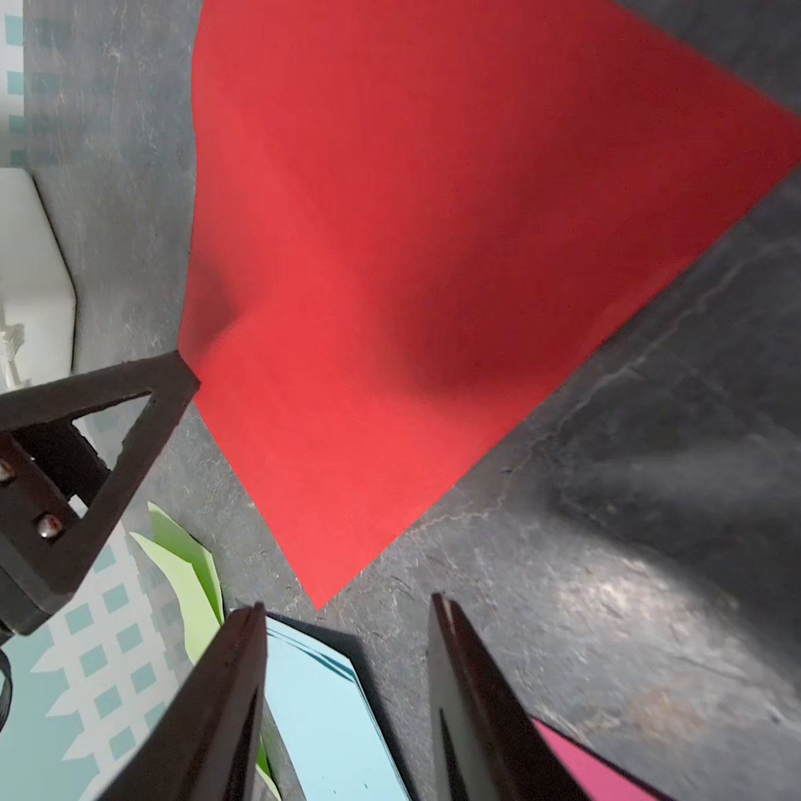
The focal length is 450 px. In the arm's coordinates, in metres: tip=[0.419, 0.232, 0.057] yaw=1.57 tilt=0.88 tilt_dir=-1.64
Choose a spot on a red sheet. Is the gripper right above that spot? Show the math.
Red sheet: pixel (472, 171)
Going straight down, the gripper lands at: (469, 544)
Offset right in the image ≈ -0.008 m
Offset up in the image ≈ 0.086 m
Image right, in the arm's axes = (cos(yaw), sin(yaw)) = (cos(1.57), sin(1.57)) = (0.001, 1.000)
Image up, in the arm's axes = (-sin(yaw), cos(yaw)) = (-1.000, 0.001)
Move = offset right × image right + offset up × image up = -0.008 × (0.001, 1.000) + 0.086 × (-1.000, 0.001) = (-0.086, -0.008) m
Goal = tip + move = (0.419, 0.232) + (-0.086, -0.008) = (0.333, 0.224) m
Distance to move = √((-0.086)² + (-0.008)²) = 0.086 m
Lined up (within 0.02 m)? 0.086 ≥ 0.02, so no
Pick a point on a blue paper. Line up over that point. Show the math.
Blue paper: pixel (325, 721)
Going straight down, the gripper lands at: (469, 544)
Offset right in the image ≈ -0.067 m
Offset up in the image ≈ -0.155 m
Image right, in the arm's axes = (cos(yaw), sin(yaw)) = (cos(1.57), sin(1.57)) = (0.001, 1.000)
Image up, in the arm's axes = (-sin(yaw), cos(yaw)) = (-1.000, 0.001)
Move = offset right × image right + offset up × image up = -0.067 × (0.001, 1.000) + (-0.155) × (-1.000, 0.001) = (0.155, -0.067) m
Goal = tip + move = (0.419, 0.232) + (0.155, -0.067) = (0.574, 0.165) m
Distance to move = √(0.155² + (-0.067)²) = 0.169 m
Already lined up (within 0.02 m)? 0.169 ≥ 0.02, so no
